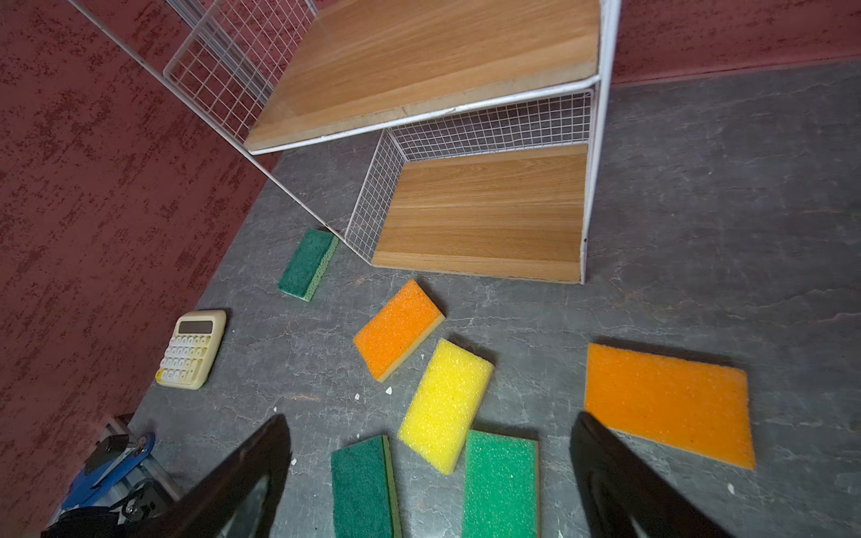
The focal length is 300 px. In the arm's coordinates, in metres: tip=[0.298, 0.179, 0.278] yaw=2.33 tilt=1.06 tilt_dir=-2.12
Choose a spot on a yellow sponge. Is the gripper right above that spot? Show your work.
Yellow sponge: pixel (441, 413)
Going straight down, the gripper lands at: (527, 445)
Error right in the image ≈ -0.086 m
Error up in the image ≈ 0.030 m
Image right, in the arm's axes = (cos(yaw), sin(yaw)) = (cos(2.33), sin(2.33)) = (-0.688, 0.725)
Image up, in the arm's axes = (-sin(yaw), cos(yaw)) = (-0.725, -0.688)
Move = error right × image right + error up × image up = -0.086 × (-0.688, 0.725) + 0.030 × (-0.725, -0.688) = (0.037, -0.083) m
New position = tip + move = (0.298, 0.179) + (0.037, -0.083) = (0.335, 0.096) m
Distance to move = √(0.037² + (-0.083)²) = 0.091 m
Lined up (within 0.02 m)? 0.091 ≥ 0.02, so no
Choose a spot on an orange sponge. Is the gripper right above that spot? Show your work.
Orange sponge: pixel (677, 402)
Going straight down, the gripper lands at: (527, 445)
Error right in the image ≈ 0.129 m
Error up in the image ≈ 0.028 m
Image right, in the arm's axes = (cos(yaw), sin(yaw)) = (cos(2.33), sin(2.33)) = (-0.688, 0.725)
Image up, in the arm's axes = (-sin(yaw), cos(yaw)) = (-0.725, -0.688)
Move = error right × image right + error up × image up = 0.129 × (-0.688, 0.725) + 0.028 × (-0.725, -0.688) = (-0.109, 0.074) m
New position = tip + move = (0.298, 0.179) + (-0.109, 0.074) = (0.189, 0.253) m
Distance to move = √((-0.109)² + 0.074²) = 0.132 m
Lined up (within 0.02 m)? 0.132 ≥ 0.02, so no
